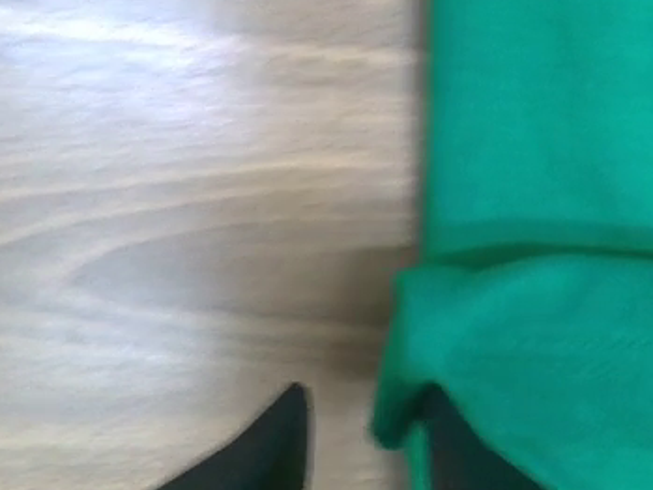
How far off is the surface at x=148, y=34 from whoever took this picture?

About 14.6 centimetres.

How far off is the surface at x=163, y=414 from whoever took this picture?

About 16.6 centimetres.

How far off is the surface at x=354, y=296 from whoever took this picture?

About 16.0 centimetres.

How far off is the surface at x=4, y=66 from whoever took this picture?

About 14.7 centimetres.

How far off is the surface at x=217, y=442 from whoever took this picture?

About 16.9 centimetres.

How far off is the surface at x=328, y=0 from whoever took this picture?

About 14.5 centimetres.

